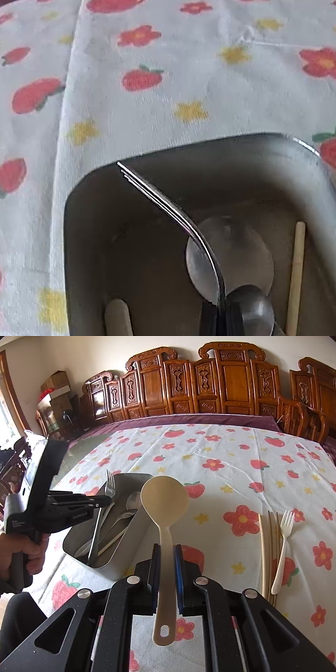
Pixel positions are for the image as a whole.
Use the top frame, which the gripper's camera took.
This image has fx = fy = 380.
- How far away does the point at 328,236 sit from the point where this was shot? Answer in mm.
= 171
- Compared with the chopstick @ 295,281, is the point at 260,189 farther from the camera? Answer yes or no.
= yes
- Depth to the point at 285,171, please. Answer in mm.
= 190
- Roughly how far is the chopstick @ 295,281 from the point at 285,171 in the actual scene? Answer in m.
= 0.057
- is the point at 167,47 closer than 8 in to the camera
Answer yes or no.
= no
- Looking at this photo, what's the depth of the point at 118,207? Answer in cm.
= 19.6
